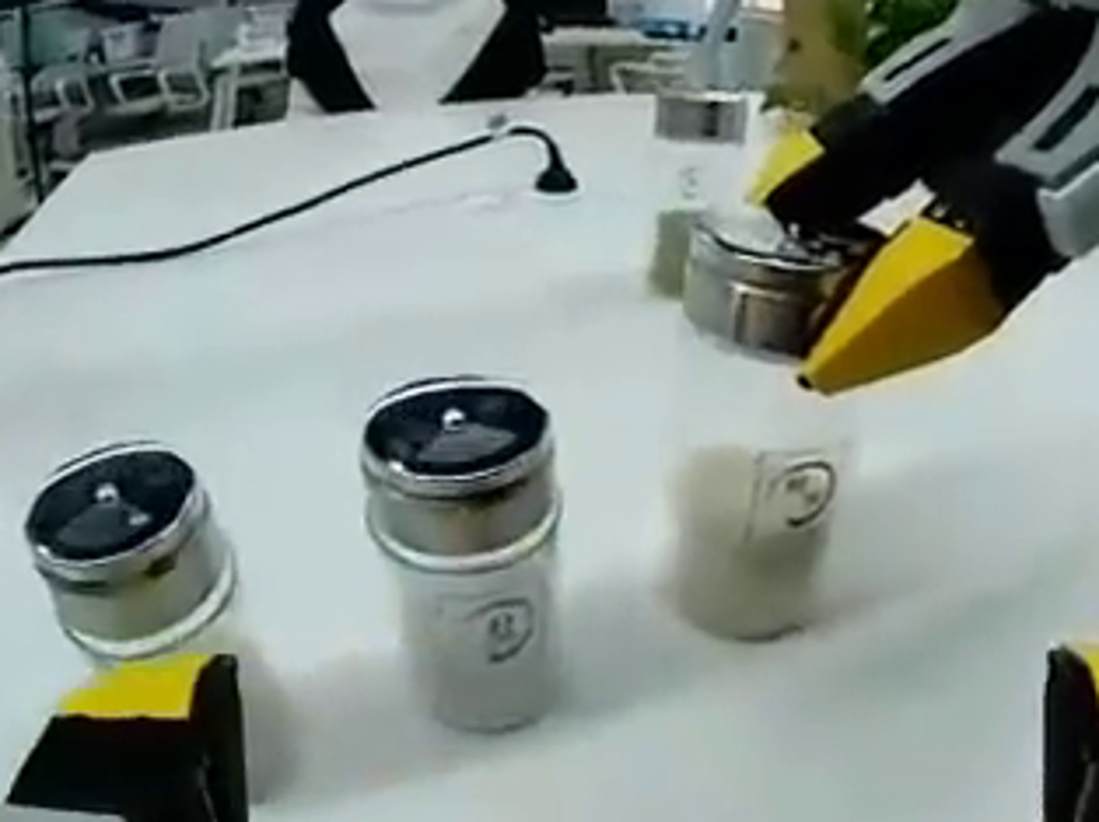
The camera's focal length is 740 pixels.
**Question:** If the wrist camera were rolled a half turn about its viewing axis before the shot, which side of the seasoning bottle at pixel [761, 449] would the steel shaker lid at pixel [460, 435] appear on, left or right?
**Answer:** right

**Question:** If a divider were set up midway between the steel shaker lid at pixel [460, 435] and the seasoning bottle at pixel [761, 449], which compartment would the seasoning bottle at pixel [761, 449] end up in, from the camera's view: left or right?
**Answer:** right

